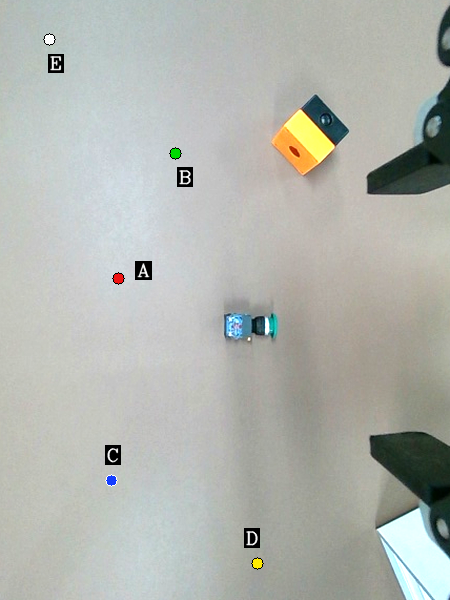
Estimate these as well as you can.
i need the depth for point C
613 millimetres from the camera.
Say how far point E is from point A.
Estimated: 353 millimetres.
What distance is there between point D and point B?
That's roughly 652 millimetres.
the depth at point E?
Roughly 562 millimetres from the viewpoint.
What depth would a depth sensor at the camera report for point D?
Around 655 millimetres.
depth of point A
It's 597 millimetres away.
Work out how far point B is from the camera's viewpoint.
About 599 millimetres.
